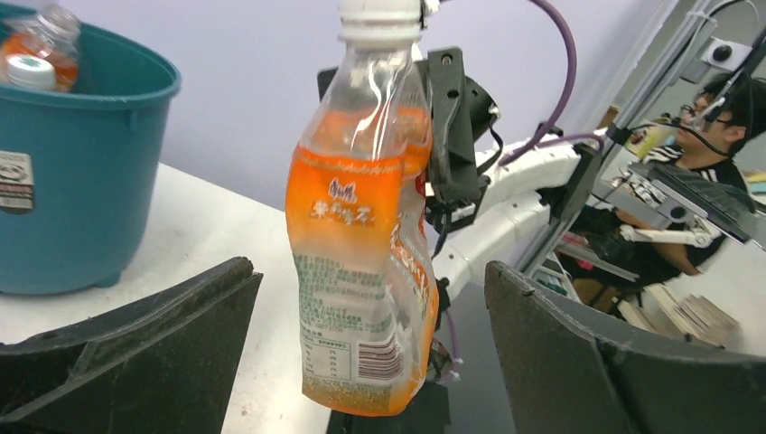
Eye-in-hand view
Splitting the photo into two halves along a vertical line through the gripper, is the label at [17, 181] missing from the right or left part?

Right

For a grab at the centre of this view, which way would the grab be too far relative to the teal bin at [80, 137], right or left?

Right

